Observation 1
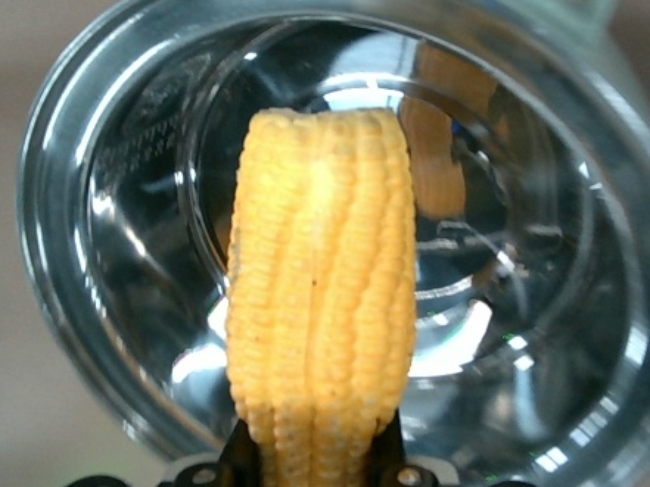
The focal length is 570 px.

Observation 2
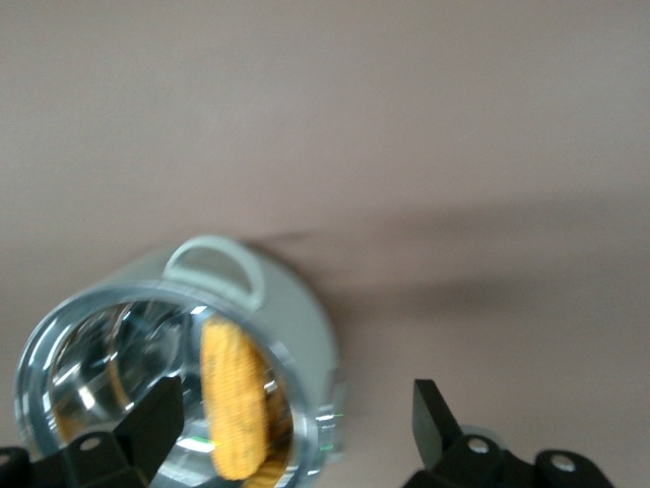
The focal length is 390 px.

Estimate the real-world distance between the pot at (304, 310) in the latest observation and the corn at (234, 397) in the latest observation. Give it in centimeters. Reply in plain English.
Around 9.5 cm, point to point.
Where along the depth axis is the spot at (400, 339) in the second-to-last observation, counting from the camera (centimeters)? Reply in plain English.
12.4 cm, roughly.
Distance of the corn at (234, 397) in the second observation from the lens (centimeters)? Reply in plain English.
It's about 33.2 cm away.
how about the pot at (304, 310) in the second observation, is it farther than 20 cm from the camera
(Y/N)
Y
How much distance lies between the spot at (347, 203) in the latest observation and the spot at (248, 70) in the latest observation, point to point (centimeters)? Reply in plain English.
approx 15.2 cm
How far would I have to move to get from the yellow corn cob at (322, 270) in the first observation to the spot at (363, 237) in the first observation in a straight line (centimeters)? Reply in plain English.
1.1 cm
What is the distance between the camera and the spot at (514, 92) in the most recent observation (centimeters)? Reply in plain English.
Depth: 34.3 cm.
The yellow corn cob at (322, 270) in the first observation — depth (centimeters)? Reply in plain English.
It's about 12.1 cm away.
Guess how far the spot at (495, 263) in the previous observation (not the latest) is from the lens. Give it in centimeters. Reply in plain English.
It's 23.6 cm away.
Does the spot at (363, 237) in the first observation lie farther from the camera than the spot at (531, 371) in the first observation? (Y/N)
N
